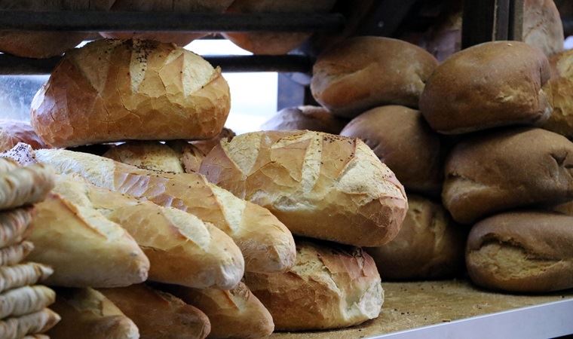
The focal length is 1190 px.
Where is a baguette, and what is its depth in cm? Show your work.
Pixel: (191, 199)
Edge pixels: (37, 151), (295, 251)
Size in the image = sqrt((295 - 37)^2 + (251 - 151)^2) = 277 px
True size: about 33.3 cm
Depth = focal length * true size / size in the image = 1190 * 33.3 / 277 = 143.1 cm
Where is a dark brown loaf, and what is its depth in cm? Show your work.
Pixel: (488, 88)
Edge pixels: (420, 106), (548, 71)
Size in the image = sqrt((548 - 420)^2 + (106 - 71)^2) = 133 px
True size: about 21.0 cm
Depth = focal length * true size / size in the image = 1190 * 21.0 / 133 = 187.9 cm
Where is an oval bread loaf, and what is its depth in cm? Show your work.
Pixel: (312, 184)
Edge pixels: (209, 152), (404, 212)
Size in the image = sqrt((404 - 209)^2 + (212 - 152)^2) = 204 px
True size: about 27.3 cm
Depth = focal length * true size / size in the image = 1190 * 27.3 / 204 = 159.2 cm
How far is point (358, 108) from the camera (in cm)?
206.5
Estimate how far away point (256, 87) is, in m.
2.370
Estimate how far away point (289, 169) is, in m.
1.598
